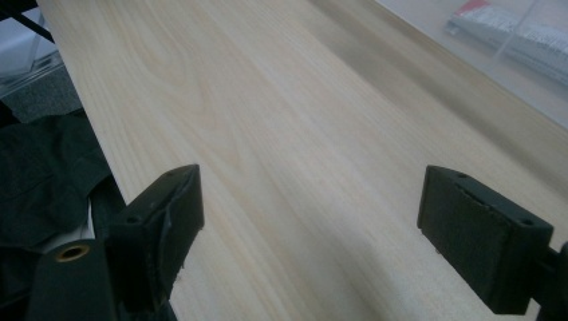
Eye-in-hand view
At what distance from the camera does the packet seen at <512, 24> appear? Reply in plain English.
I'd say 17.1 cm.
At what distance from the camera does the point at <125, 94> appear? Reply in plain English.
I'd say 19.7 cm.
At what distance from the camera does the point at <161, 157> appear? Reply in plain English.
I'd say 17.2 cm.
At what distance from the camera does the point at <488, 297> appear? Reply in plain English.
I'd say 7.1 cm.
